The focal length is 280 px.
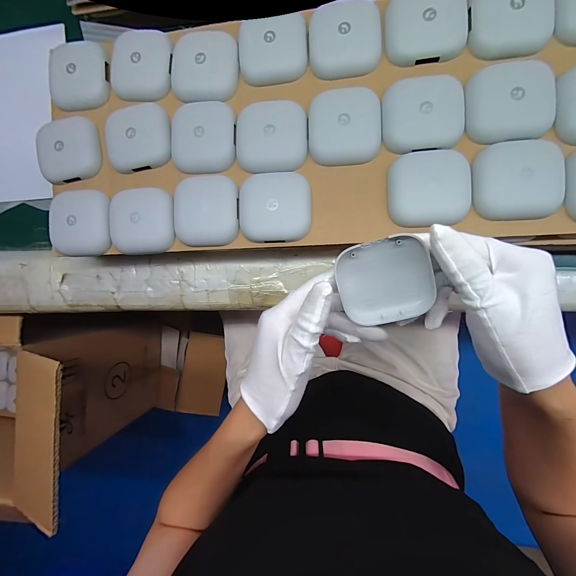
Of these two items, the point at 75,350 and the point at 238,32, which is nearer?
the point at 238,32

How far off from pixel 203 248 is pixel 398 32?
0.854ft

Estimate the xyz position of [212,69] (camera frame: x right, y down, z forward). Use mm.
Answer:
(-72, -208, 263)

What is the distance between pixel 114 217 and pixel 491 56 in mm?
370

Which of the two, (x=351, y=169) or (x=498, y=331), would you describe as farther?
(x=351, y=169)

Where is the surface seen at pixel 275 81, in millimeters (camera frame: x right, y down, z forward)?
(-12, -197, 264)

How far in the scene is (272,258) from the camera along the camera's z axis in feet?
1.009

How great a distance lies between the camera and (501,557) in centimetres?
26.1

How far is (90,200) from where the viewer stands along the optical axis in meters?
0.280

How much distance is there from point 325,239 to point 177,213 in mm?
145

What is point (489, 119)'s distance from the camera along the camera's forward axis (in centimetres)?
23.2

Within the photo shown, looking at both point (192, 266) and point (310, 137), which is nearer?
point (310, 137)

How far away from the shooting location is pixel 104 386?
56.2cm

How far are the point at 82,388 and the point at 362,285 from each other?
563 millimetres

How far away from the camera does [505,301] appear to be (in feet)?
0.560

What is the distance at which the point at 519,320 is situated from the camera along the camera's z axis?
17.1cm

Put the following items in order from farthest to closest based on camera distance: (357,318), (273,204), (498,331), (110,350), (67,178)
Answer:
(110,350)
(67,178)
(273,204)
(357,318)
(498,331)

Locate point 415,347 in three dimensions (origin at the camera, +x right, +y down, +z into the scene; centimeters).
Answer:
(20.9, 9.8, 45.5)

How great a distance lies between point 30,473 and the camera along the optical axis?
37.7 centimetres

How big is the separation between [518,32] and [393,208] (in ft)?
0.559

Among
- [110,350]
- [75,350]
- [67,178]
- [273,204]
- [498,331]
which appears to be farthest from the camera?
[110,350]

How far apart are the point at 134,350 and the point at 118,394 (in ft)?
0.317

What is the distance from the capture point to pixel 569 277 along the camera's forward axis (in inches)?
10.55
